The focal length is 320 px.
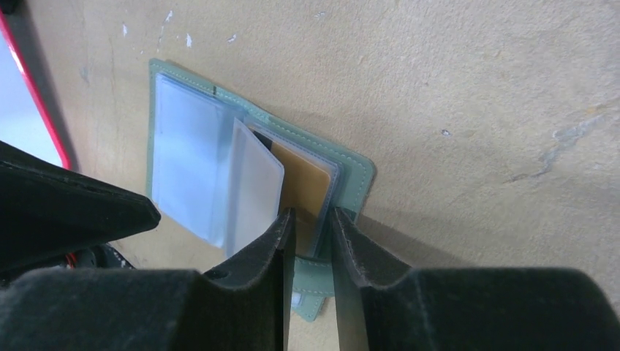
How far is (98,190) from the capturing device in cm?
11.9

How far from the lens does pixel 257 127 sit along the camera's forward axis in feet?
0.53

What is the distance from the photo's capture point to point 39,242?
4.91 inches

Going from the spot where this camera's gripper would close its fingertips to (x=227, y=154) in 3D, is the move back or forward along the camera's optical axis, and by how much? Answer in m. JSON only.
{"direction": "forward", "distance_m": 0.030}

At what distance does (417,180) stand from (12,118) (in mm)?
395

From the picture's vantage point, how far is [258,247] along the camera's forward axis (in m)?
0.10

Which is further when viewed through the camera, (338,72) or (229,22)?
(229,22)

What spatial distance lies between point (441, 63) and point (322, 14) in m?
0.05

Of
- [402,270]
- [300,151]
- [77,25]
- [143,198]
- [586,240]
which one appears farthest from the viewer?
[77,25]

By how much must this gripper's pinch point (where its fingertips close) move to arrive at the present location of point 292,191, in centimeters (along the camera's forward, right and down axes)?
(0.8, -1.0, -1.0)

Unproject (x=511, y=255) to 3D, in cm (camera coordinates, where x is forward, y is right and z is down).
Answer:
(11.6, 7.2, 2.8)

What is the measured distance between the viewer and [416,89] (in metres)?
0.12

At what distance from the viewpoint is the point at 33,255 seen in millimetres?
128

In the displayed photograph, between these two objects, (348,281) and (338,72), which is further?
(338,72)

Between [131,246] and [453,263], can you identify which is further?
[131,246]

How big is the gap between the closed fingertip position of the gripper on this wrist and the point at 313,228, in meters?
0.01

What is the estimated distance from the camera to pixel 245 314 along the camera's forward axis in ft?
0.17

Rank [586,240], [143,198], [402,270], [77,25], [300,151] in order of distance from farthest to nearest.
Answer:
[77,25]
[300,151]
[143,198]
[586,240]
[402,270]

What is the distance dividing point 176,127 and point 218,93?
0.134 feet

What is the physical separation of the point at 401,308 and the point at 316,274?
4.98 inches

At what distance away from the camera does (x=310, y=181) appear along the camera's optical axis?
15.1 cm

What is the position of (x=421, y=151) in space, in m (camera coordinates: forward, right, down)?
(0.125, 0.041, -0.011)

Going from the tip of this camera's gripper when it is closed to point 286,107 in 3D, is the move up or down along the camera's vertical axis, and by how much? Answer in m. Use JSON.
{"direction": "up", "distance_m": 0.051}

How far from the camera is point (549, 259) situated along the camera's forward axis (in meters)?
0.11

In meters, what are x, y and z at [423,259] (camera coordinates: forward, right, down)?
(0.137, 0.046, 0.034)

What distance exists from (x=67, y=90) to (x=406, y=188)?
0.33m

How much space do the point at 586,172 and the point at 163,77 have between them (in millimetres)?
212
